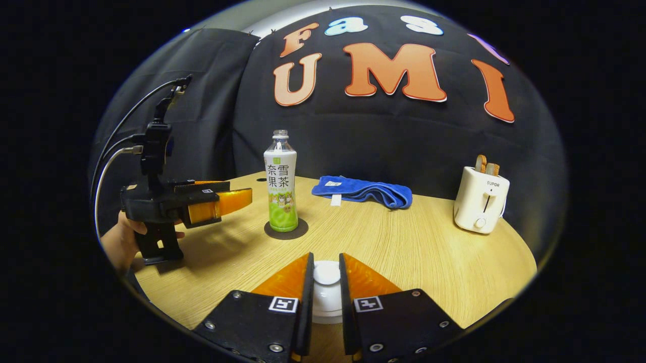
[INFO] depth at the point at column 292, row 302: 65 millimetres
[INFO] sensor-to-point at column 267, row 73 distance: 601 millimetres
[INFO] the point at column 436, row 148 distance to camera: 401 millimetres
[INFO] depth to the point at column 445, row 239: 247 millimetres
